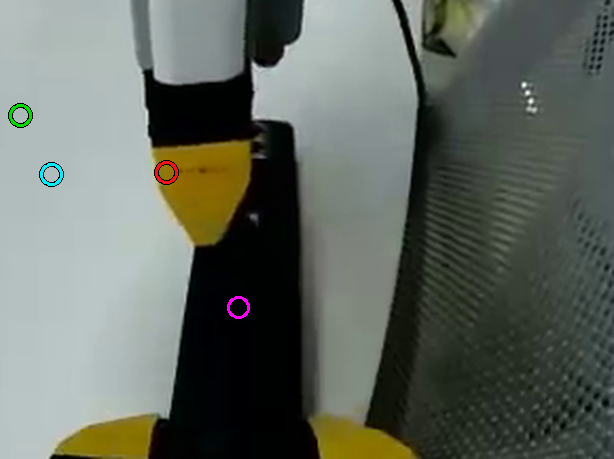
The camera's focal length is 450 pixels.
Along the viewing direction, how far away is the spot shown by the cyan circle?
0.189 m

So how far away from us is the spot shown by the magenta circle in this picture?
0.140 m

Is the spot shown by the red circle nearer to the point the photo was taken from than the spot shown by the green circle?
Yes

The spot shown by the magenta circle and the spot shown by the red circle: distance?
0.051 m

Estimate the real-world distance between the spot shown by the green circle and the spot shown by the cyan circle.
0.068 m

